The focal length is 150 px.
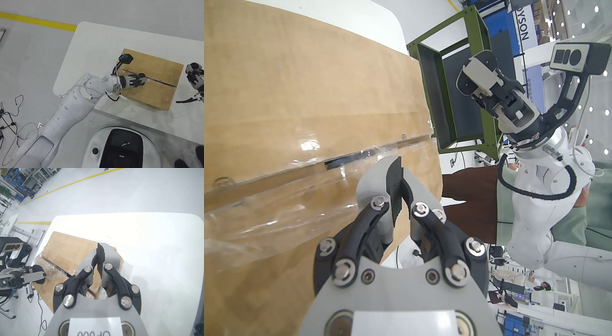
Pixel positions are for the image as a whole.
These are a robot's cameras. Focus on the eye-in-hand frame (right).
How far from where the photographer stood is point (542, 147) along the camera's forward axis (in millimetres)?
223

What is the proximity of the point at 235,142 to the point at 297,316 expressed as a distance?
13.8 centimetres

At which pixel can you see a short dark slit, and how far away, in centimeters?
(347, 157), 14.9 centimeters

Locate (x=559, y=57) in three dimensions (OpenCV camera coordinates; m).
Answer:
(0.208, -0.149, 0.176)

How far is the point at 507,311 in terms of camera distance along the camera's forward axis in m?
3.325

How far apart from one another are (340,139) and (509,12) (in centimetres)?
510.0

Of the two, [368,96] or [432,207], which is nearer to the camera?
[432,207]

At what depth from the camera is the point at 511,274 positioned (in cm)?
375.4

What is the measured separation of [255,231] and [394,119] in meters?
0.173

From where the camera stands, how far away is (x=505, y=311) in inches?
131.66

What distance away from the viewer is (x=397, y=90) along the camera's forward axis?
0.206 metres

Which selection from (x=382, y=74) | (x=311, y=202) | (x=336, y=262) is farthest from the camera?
(x=382, y=74)

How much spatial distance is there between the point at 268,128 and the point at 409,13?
89.25 inches

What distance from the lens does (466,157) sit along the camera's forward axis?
8.917ft

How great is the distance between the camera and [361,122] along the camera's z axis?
6.30 inches

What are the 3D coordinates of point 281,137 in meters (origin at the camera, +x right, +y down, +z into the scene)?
(-0.087, -0.024, 0.106)

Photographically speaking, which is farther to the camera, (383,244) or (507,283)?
(507,283)

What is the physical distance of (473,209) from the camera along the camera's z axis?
0.730 meters

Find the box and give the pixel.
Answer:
[299, 79]
